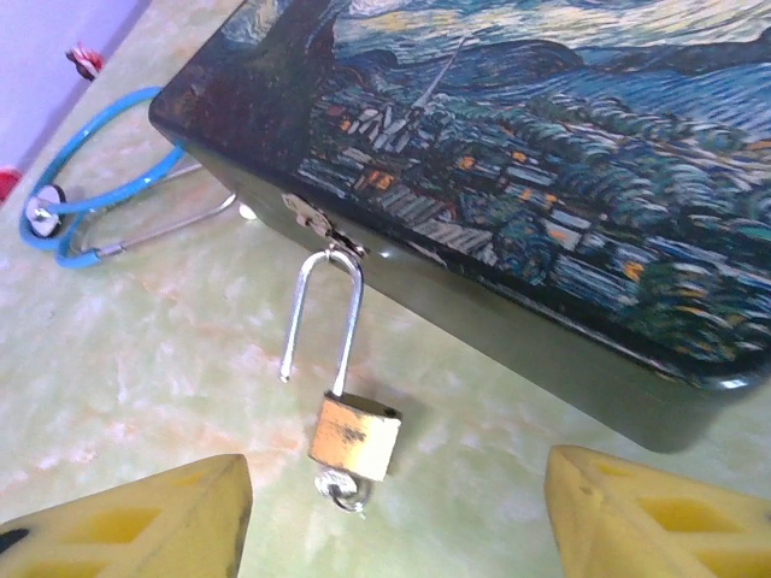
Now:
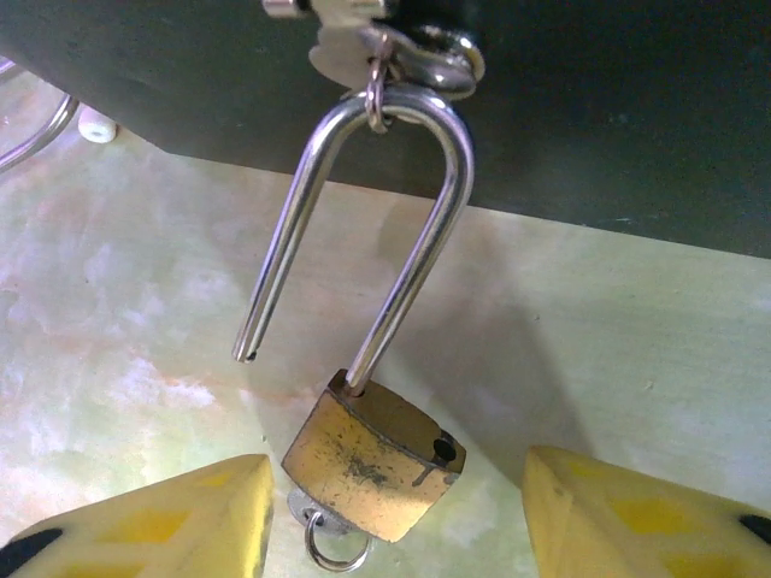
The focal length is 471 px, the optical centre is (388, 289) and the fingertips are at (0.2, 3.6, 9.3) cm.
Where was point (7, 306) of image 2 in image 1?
[168, 308]
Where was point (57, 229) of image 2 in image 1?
[209, 265]
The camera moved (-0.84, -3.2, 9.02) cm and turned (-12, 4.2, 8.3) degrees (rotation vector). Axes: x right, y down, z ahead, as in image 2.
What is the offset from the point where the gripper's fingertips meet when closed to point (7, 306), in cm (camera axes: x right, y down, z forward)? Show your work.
Match in image 1: (168, 308)
Lens distortion: small
Without the rotation = (168, 308) rotated by (12, -4.2, -8.3) degrees = (121, 244)
Shift in x = 121 - 7 = 114 px
Pixels from centre = 121 - 388 = -267 px
Depth = (focal length × move right - pixels from centre × move ahead) / shift = (471 × (-0.84) - (-267) × 9.02) / 114 = (-395.64 - (-2408.34)) / 114 = 2012.7 / 114 = 17.7 cm
Right of the camera ≈ -14.6 cm
Down from the camera ≈ 0.6 cm
Offset = (right, down, depth) - fingertips = (-14.6, 0.6, 17.7) - (0.2, 3.6, 9.3) = (-14.8, -3.0, 8.4) cm
Between the fingers? no
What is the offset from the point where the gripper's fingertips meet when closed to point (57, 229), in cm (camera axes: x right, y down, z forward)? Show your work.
Match in image 1: (209, 265)
Lens distortion: small
Without the rotation = (209, 265) rotated by (12, -4.2, -8.3) degrees = (153, 192)
Shift in x = 153 - 57 = 96 px
Pixels from centre = 153 - 388 = -235 px
Depth = (focal length × move right - pixels from centre × move ahead) / shift = (471 × (-0.84) - (-235) × 9.02) / 96 = (-395.64 - (-2119.7)) / 96 = 1724.06 / 96 = 18.0 cm
Right of the camera ≈ -12.9 cm
Down from the camera ≈ -2.3 cm
Offset = (right, down, depth) - fingertips = (-12.9, -2.3, 18.0) - (0.2, 3.6, 9.3) = (-13.1, -5.9, 8.7) cm
Between the fingers? no
